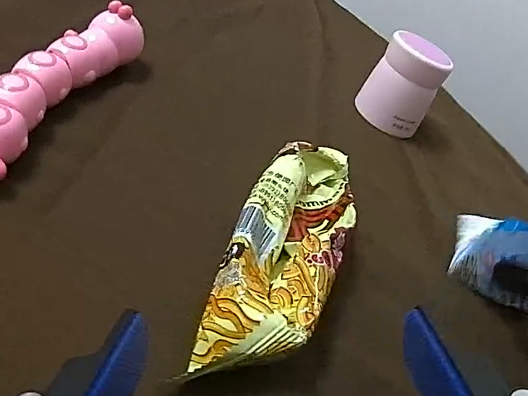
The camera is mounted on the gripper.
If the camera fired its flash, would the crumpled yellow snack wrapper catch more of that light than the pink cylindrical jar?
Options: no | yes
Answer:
yes
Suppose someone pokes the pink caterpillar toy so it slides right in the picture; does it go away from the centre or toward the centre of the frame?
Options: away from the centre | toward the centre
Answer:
toward the centre
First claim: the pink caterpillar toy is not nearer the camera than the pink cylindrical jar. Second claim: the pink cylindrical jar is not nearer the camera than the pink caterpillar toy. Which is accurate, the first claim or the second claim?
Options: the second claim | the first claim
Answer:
the second claim
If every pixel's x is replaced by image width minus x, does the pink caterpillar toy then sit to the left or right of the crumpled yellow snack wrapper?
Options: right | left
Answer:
right
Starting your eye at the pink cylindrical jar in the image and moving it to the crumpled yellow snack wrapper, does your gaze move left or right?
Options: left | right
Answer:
left
